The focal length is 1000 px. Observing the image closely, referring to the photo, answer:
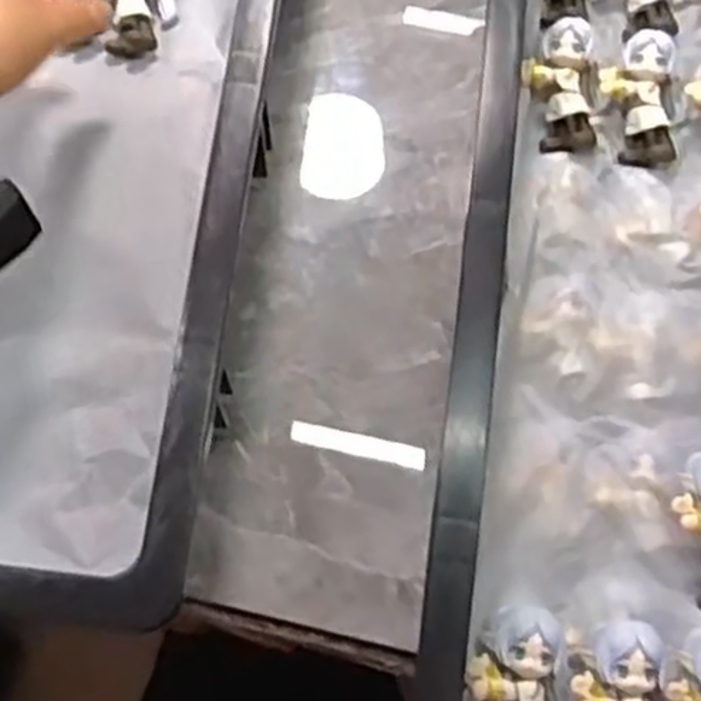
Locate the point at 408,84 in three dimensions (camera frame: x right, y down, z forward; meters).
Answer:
(0.030, -0.138, 0.506)

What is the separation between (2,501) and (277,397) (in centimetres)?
12.5

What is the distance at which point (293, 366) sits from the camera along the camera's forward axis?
0.461 m

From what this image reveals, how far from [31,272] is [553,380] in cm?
24.0

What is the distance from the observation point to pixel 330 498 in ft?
1.455

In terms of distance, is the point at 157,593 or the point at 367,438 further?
the point at 367,438

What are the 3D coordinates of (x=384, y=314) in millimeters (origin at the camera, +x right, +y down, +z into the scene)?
(16, -17, 471)

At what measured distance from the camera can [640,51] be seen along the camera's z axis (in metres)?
0.451

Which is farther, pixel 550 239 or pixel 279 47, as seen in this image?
pixel 279 47

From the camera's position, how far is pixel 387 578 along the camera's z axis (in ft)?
1.427

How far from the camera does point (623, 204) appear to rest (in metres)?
0.453

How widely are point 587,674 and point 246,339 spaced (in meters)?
0.203

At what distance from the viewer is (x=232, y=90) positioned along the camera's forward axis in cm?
40.1

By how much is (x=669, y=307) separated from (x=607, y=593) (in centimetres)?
12.5

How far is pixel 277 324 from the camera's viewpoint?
467mm

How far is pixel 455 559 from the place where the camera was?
0.349 meters

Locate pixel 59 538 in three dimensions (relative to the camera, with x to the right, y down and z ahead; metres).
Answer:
(-0.122, 0.078, 0.428)

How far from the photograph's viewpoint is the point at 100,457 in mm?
436

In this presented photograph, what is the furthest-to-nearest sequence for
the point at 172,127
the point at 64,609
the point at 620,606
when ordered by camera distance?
the point at 172,127 → the point at 620,606 → the point at 64,609

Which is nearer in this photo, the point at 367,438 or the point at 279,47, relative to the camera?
the point at 367,438

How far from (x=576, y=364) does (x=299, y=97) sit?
195 mm

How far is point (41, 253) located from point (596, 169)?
0.260m

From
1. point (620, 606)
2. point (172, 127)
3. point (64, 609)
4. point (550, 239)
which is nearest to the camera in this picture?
point (64, 609)
